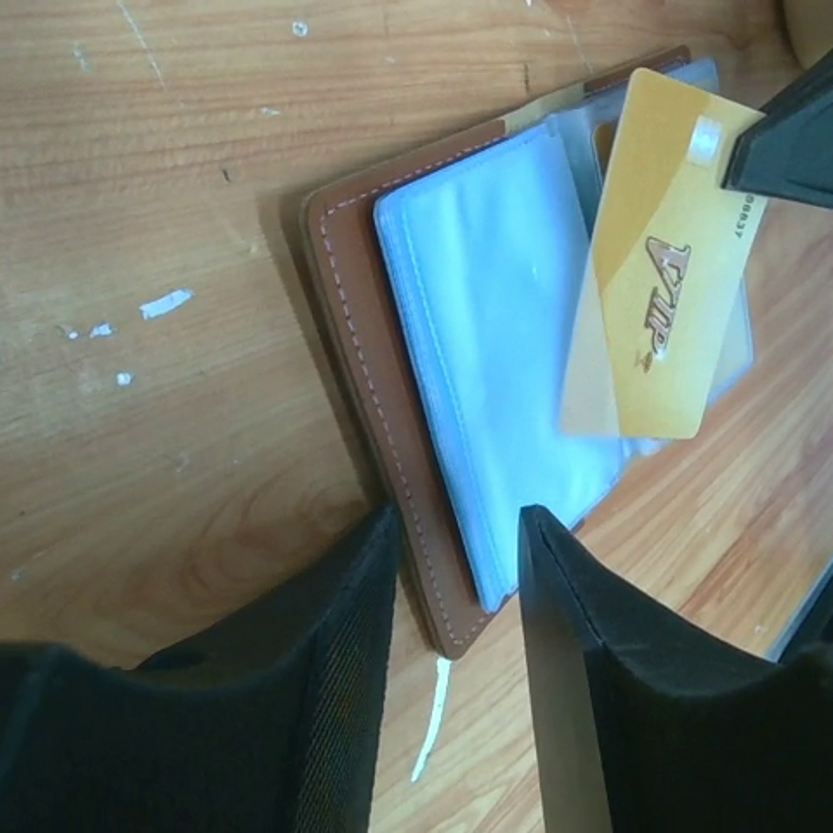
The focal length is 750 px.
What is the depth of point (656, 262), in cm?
18.6
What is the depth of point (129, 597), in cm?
11.5
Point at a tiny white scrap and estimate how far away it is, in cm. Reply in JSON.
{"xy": [179, 295], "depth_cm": 11.7}
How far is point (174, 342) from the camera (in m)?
0.12
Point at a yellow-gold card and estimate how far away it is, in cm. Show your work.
Pixel: (674, 224)
Endpoints: (636, 436), (703, 90)
Size in pixels = sqrt((703 - 636)^2 + (436 - 90)^2) = 352 px
Physical size: about 8.5 cm
Distance = focal length * physical size / size in pixels = 750 * 8.5 / 352 = 18.1 cm
